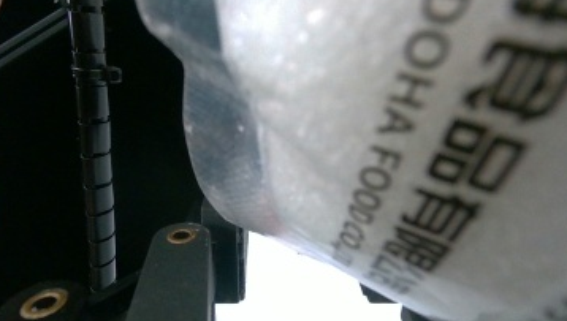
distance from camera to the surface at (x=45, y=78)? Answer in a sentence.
I'd estimate 744 mm.
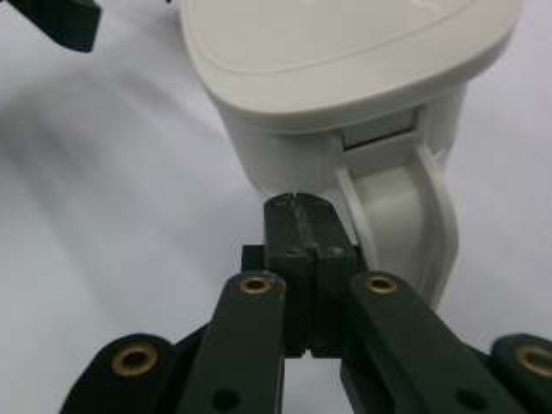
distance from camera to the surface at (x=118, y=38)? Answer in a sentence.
I'd estimate 312 mm.
